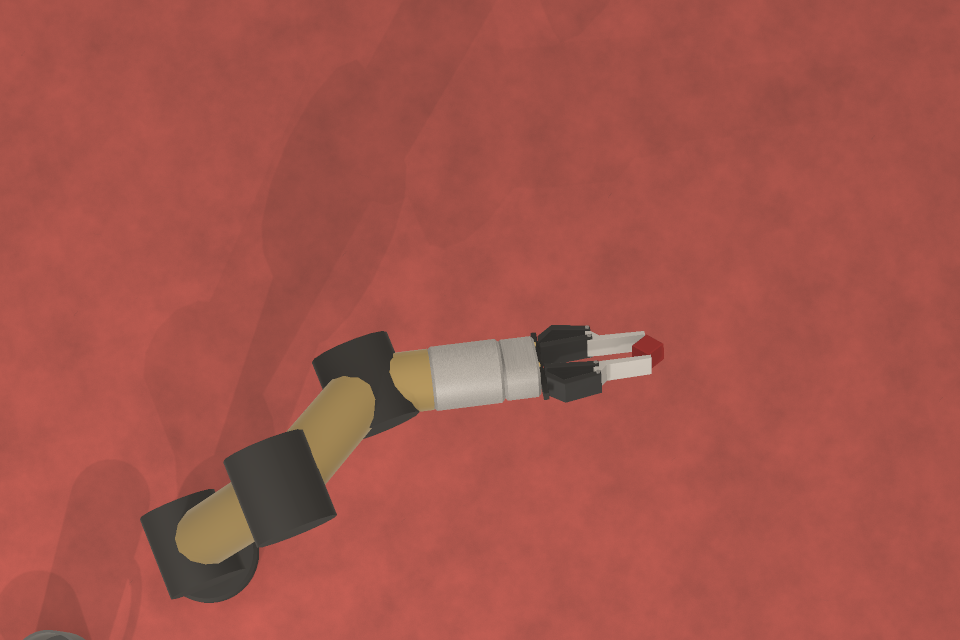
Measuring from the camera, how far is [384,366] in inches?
99.71

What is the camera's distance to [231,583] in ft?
8.998

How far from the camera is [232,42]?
9.438ft

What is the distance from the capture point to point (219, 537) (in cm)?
248.7

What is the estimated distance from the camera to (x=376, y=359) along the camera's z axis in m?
2.531

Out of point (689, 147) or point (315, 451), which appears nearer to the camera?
point (315, 451)

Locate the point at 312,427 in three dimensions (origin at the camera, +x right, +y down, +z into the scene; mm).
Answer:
(-171, 110, 2452)

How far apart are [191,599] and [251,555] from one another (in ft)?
0.277

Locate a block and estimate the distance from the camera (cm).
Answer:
(649, 349), 256.7 cm

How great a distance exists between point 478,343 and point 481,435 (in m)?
0.271

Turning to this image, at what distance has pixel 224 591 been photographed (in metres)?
2.741

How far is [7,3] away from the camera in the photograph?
9.456ft

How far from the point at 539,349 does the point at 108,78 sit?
662 millimetres

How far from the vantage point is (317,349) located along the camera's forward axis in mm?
2820

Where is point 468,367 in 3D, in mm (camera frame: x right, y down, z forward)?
(-12, 50, 2537)

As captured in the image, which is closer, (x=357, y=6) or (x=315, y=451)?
(x=315, y=451)

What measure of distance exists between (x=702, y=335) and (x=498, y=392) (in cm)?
37.5
